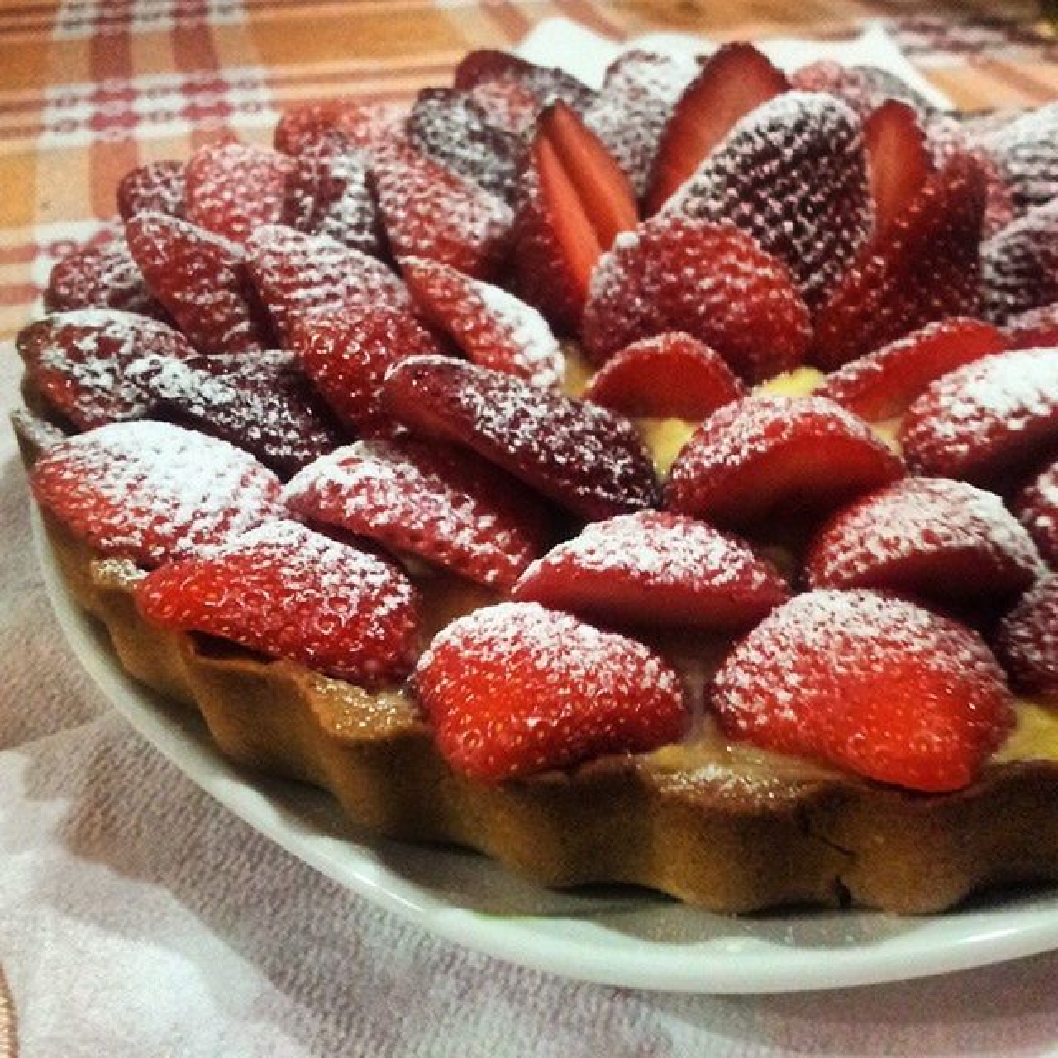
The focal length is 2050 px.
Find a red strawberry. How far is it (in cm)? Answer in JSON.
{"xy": [868, 690], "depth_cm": 24.5}
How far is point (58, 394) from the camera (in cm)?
31.1
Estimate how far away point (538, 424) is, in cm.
27.7
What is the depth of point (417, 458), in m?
0.281
